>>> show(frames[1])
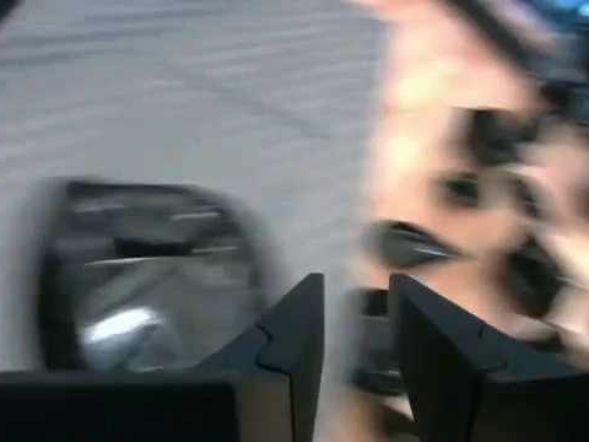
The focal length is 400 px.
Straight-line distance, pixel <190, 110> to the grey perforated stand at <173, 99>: eighteen millimetres.
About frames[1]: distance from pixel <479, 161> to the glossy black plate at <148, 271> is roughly four hundred four millimetres
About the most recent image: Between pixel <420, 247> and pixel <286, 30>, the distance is three hundred three millimetres.
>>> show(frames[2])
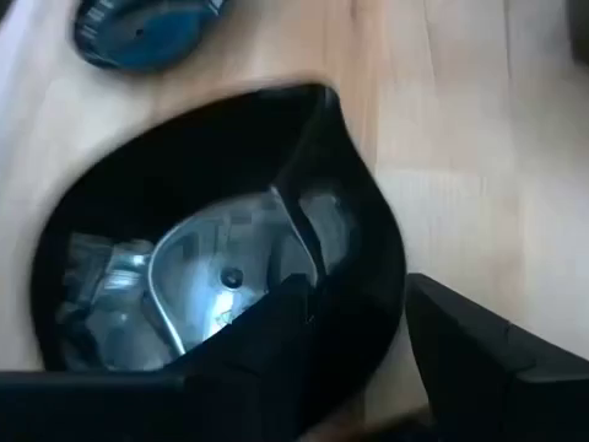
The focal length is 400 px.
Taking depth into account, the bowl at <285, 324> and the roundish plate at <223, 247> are forty-six millimetres apart.
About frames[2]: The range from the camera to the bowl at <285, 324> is seventy-six millimetres.
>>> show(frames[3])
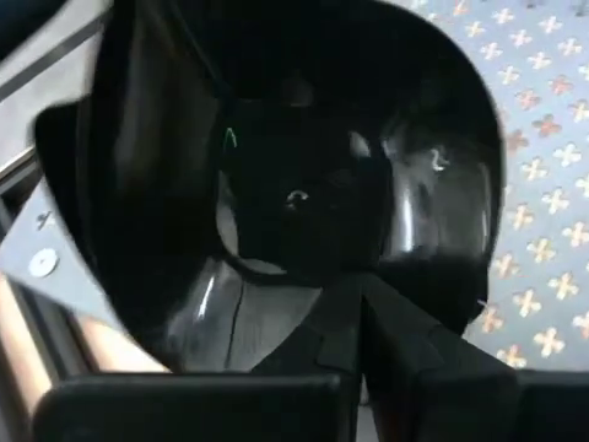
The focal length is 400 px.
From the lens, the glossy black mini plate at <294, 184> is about one hundred forty-three millimetres away.
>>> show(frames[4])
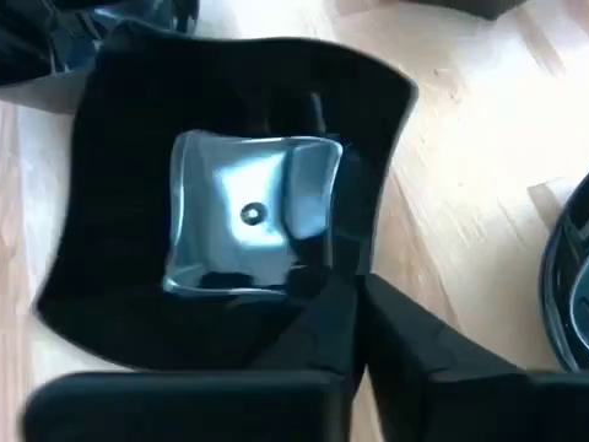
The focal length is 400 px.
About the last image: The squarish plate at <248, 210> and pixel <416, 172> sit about sixty-three millimetres from each other.
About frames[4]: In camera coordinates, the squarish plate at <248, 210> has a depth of one hundred forty millimetres.
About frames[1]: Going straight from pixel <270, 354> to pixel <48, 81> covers three hundred seventy-one millimetres.
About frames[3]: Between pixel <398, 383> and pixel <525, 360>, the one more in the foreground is pixel <398, 383>.
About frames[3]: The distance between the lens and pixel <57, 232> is one hundred forty-nine millimetres.
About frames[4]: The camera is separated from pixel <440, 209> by one hundred forty millimetres.
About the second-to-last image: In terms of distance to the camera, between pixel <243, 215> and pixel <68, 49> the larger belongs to pixel <68, 49>.
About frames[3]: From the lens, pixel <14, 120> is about three hundred fifty-eight millimetres away.
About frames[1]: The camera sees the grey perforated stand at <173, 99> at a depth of three hundred seventy-seven millimetres.
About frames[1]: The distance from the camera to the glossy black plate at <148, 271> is three hundred one millimetres.
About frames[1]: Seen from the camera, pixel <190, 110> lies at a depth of three hundred seventy-nine millimetres.
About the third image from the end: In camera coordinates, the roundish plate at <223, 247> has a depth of one hundred seventeen millimetres.
